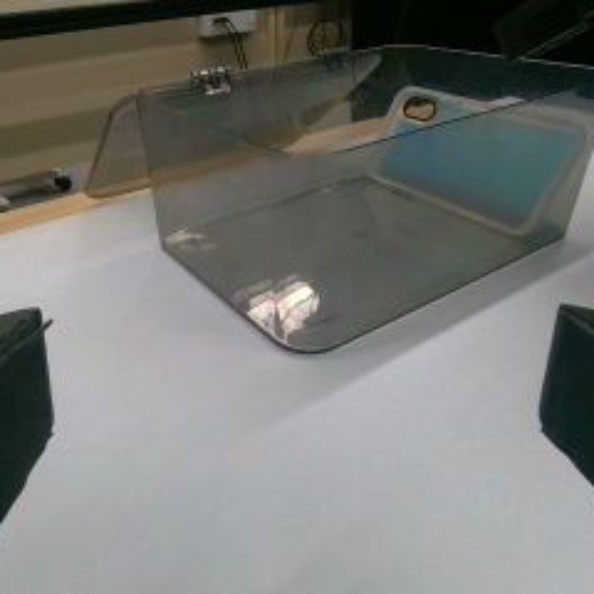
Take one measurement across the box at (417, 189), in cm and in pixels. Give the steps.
True size ≈ 25.3 cm
Edges: (159, 225), (586, 167)
Size in pixels = √((586 − 159)² + (225 − 167)²) = 431 px
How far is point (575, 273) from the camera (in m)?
0.304
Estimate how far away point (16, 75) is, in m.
1.257
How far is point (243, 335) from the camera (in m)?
0.273
